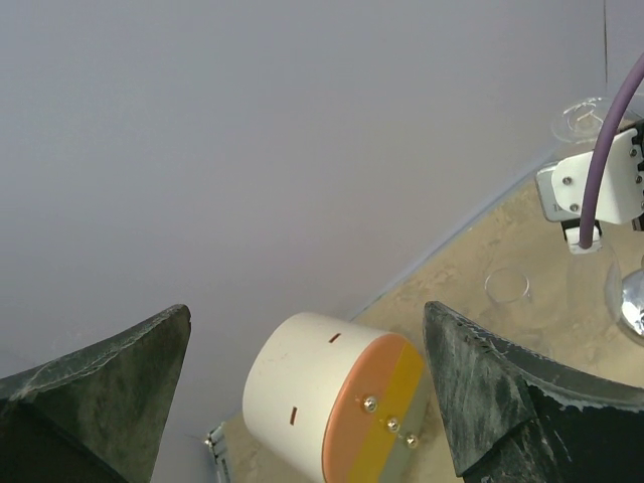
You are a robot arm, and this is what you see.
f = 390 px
[request] Nearer to camera: the spot at (159,54), or the spot at (446,246)?
[reply] The spot at (159,54)
[request] What depth does the camera see the spot at (280,450) at, in inches?
[reply] 20.8 inches
[request] Estimate how far from the lens the spot at (251,74) is. I need it in inches.
[reply] 22.3 inches
[request] The spot at (7,288) — depth, in inches?
[reply] 22.3 inches
